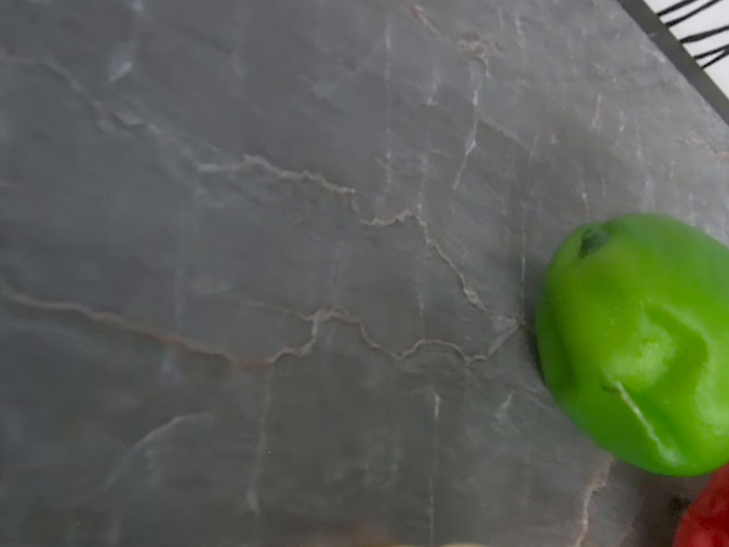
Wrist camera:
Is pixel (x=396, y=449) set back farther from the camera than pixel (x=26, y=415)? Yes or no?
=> yes
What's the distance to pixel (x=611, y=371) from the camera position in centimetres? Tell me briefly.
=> Pixel (x=611, y=371) lies at roughly 11.2cm from the camera.
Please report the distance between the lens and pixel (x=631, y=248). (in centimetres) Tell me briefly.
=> From the lens, pixel (x=631, y=248) is about 11.1cm away.
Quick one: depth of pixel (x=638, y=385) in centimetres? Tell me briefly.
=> The estimated depth of pixel (x=638, y=385) from the camera is 11.1cm.
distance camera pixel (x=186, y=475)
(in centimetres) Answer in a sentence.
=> As far as I can tell, pixel (x=186, y=475) is 10.0cm from the camera.
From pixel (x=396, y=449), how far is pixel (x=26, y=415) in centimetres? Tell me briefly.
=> Measured in 3D, the distance from pixel (x=396, y=449) to pixel (x=26, y=415) is 6.6cm.
